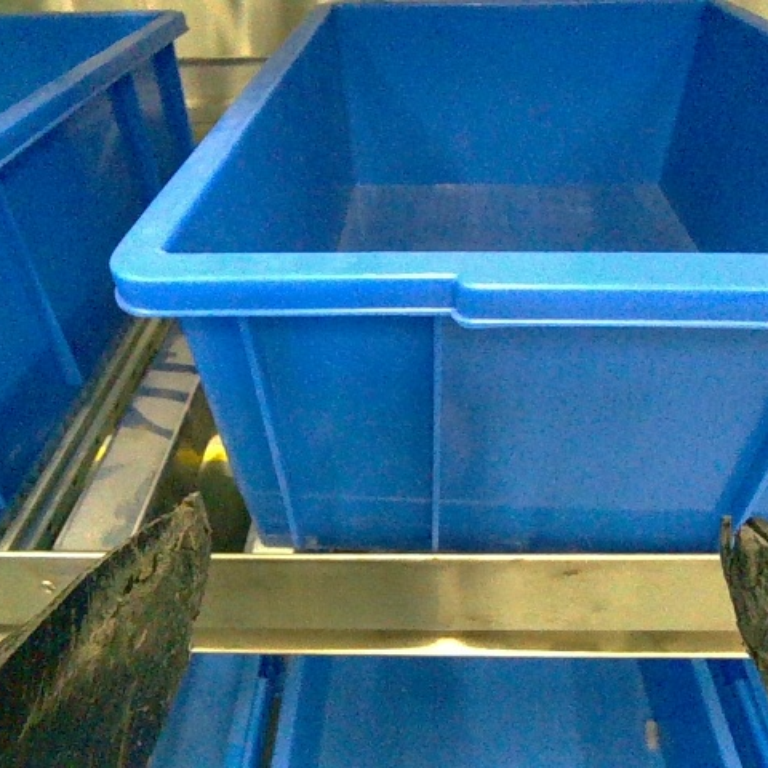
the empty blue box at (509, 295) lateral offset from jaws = right by 0.020 m
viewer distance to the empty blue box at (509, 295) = 0.187 m
